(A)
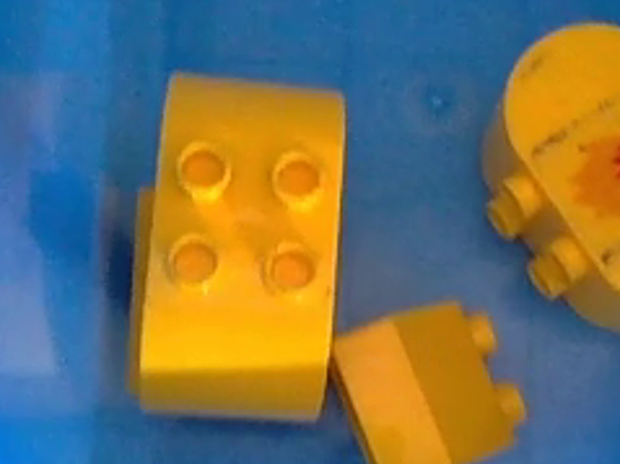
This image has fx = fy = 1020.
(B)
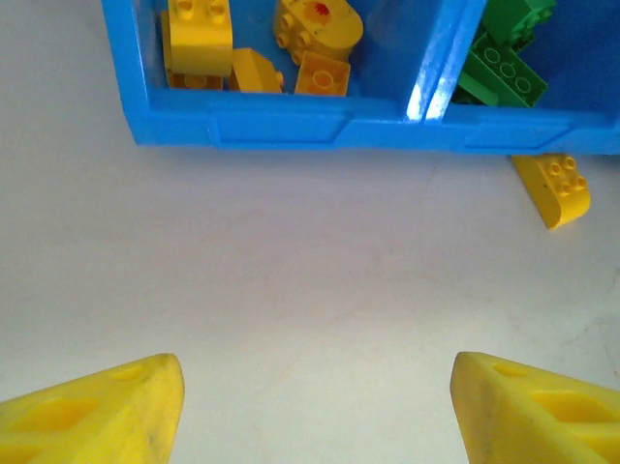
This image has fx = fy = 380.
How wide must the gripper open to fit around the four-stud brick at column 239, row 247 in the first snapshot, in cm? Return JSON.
{"answer_cm": 3.4}
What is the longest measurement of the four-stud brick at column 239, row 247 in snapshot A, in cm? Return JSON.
{"answer_cm": 6.0}
